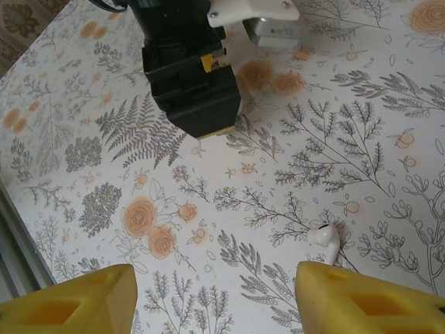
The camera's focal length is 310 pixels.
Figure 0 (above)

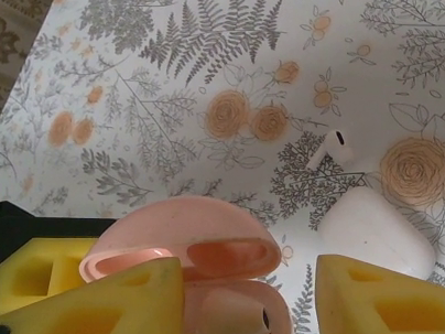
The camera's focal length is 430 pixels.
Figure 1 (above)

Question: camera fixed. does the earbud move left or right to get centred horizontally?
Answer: left

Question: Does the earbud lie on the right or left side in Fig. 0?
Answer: right

